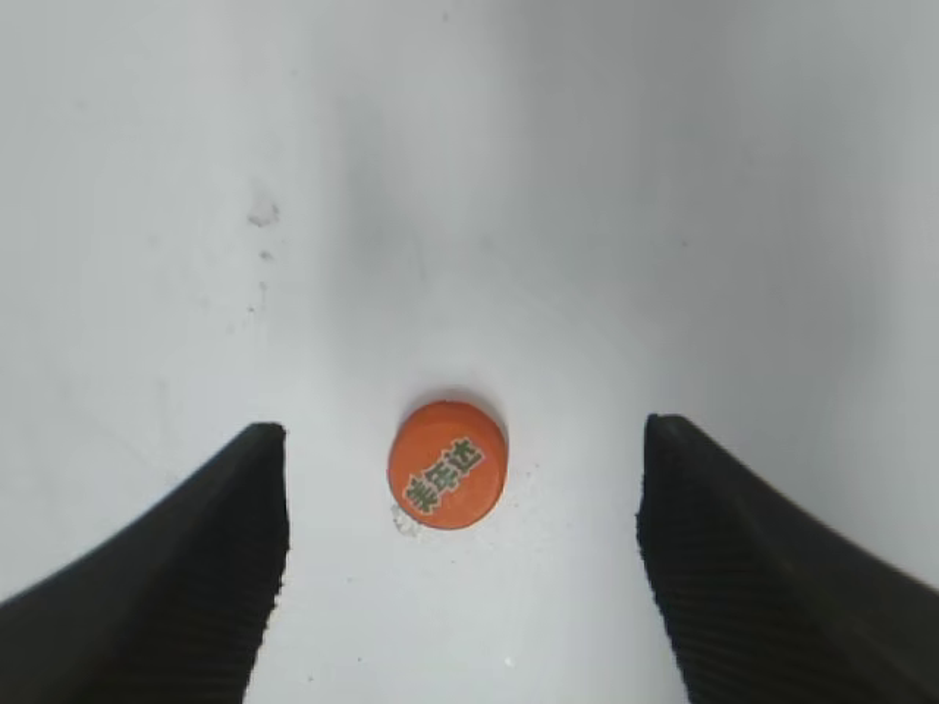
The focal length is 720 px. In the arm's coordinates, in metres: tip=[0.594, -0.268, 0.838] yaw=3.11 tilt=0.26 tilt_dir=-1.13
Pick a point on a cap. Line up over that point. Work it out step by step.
Cap: at (448, 461)
Where the gripper would land: (489, 386)
Offset right in the image ~ -0.008 m
Offset up in the image ~ -0.016 m
Image right, in the arm's axes = (cos(yaw), sin(yaw)) = (cos(3.11), sin(3.11)) = (-1.000, 0.032)
Image up, in the arm's axes = (-sin(yaw), cos(yaw)) = (-0.032, -1.000)
Move = offset right * image right + offset up * image up = -0.008 * (-1.000, 0.032) + (-0.016) * (-0.032, -1.000) = (0.009, 0.016) m
Target = tip + move = (0.594, -0.268) + (0.009, 0.016) = (0.603, -0.252) m
Distance to move = sqrt(0.009**2 + 0.016**2) = 0.018 m
Lined up before the move (within 0.02 m)? 0.018 < 0.02, so yes
